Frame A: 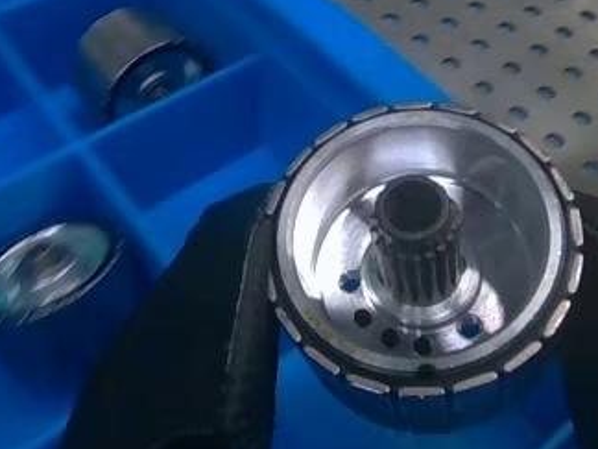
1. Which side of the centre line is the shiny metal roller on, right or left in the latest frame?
right
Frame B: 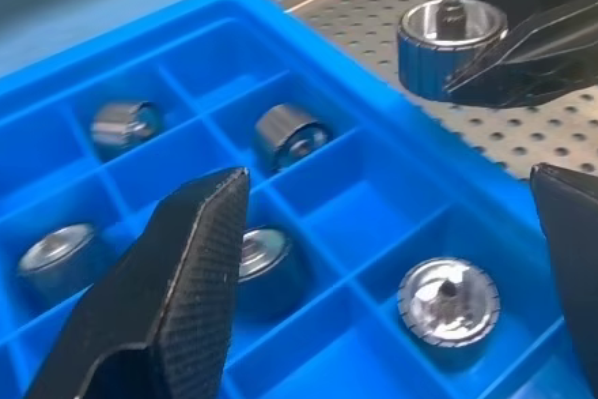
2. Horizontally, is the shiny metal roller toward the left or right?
right
